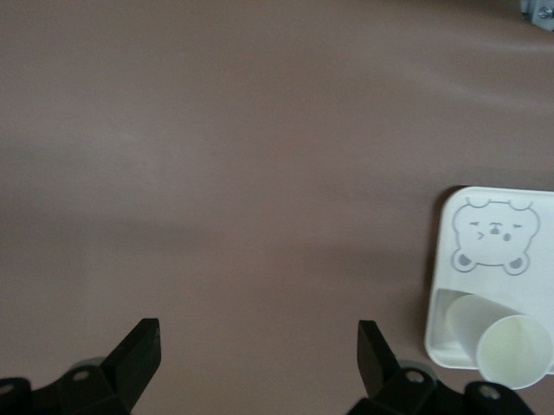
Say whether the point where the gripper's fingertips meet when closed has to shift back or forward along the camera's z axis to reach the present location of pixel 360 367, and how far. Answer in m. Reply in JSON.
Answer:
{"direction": "back", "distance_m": 0.019}

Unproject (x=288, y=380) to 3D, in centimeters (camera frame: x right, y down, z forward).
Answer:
(1.1, 21.2, 41.7)

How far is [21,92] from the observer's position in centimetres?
37.5

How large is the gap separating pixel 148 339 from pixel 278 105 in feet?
0.984

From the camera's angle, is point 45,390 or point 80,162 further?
point 80,162

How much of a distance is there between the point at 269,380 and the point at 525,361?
279 mm

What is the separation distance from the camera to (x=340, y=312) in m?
0.407

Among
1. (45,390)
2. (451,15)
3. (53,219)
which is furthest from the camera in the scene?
(53,219)

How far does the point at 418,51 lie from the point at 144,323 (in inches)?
15.17

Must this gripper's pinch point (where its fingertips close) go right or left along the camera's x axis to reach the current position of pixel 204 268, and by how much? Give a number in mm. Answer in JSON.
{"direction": "left", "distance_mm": 79}

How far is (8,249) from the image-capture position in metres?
0.397

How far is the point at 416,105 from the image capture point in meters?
0.378

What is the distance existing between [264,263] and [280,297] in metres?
0.047

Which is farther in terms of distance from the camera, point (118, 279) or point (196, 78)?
point (118, 279)

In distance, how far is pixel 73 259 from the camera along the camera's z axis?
1.307 feet

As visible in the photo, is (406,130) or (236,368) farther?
(236,368)

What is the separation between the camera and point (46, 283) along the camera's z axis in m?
0.402

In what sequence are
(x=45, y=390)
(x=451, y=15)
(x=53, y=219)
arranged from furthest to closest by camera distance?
1. (x=53, y=219)
2. (x=451, y=15)
3. (x=45, y=390)

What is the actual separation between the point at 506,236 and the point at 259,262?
295 millimetres

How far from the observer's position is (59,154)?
38.3cm

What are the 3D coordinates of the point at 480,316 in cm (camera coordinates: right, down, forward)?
(20.9, 11.0, 34.5)

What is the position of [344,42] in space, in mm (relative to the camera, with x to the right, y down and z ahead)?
(72, -187, 369)

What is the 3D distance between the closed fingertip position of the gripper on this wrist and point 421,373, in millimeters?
82

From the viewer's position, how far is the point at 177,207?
1.282 feet

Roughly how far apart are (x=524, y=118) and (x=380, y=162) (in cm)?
17.2

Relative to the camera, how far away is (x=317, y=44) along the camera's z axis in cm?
37.0

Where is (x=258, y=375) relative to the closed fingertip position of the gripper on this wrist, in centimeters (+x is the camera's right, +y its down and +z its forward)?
(-1.6, 14.3, 25.2)
